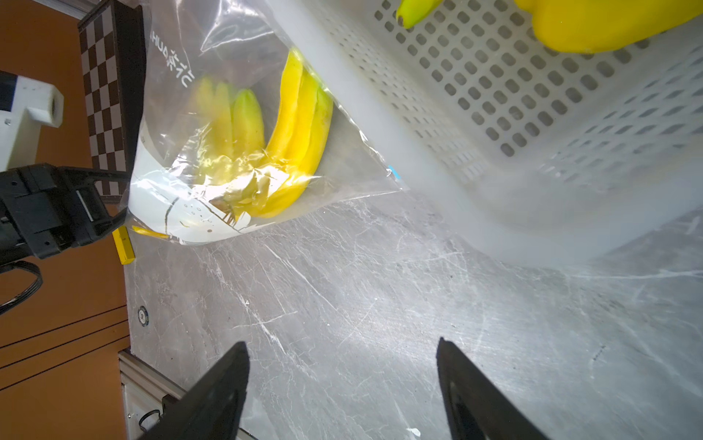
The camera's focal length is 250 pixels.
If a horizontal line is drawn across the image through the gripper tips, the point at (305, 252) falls above it.
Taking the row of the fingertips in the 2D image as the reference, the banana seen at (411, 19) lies above it.
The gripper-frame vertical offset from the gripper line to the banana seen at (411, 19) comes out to 124mm up.
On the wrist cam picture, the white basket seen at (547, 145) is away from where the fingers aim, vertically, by 50mm up.
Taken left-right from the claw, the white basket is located 145mm right.
